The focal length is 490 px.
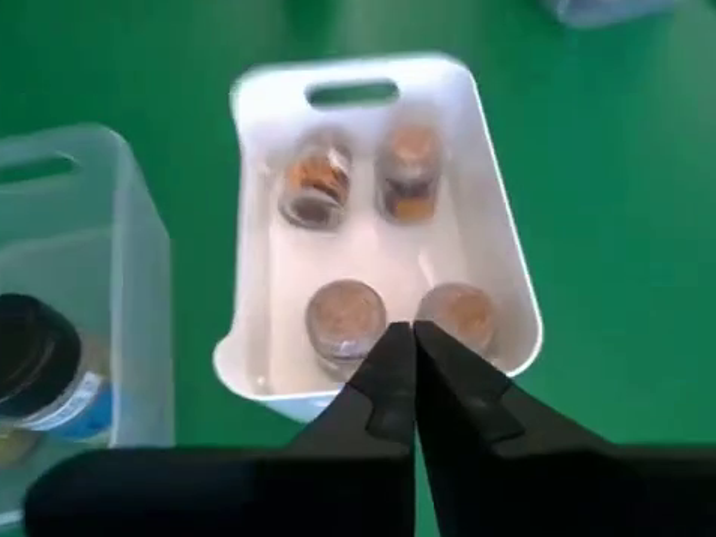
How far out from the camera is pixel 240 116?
289 mm

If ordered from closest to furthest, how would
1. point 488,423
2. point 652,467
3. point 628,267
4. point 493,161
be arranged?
point 652,467 < point 488,423 < point 493,161 < point 628,267

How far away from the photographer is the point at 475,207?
300mm

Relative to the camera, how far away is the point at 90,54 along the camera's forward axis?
0.407 m

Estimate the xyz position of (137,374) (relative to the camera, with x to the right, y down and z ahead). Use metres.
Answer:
(-0.103, 0.049, 0.226)

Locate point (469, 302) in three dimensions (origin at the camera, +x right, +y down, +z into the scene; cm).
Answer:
(5.6, 1.7, 24.5)

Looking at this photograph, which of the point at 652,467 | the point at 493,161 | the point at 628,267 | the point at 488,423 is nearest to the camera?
the point at 652,467

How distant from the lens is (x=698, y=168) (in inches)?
13.21

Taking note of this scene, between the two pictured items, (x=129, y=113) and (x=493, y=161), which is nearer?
(x=493, y=161)

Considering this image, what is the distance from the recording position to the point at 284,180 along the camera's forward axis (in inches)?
12.53

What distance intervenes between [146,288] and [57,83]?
0.247 m

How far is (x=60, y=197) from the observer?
0.977ft

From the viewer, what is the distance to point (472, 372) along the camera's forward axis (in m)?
0.079

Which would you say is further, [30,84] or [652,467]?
[30,84]

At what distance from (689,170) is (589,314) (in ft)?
0.462

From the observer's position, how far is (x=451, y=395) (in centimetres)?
7.3

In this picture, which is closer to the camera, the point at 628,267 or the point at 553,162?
the point at 628,267

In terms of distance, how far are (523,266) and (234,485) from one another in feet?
0.730

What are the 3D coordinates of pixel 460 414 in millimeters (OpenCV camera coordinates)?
(15, 21, 69)

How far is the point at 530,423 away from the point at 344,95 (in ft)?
1.146

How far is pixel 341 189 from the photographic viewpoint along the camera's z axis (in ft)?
0.988

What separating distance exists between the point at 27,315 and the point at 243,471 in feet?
0.614

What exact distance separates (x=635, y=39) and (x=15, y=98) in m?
0.506
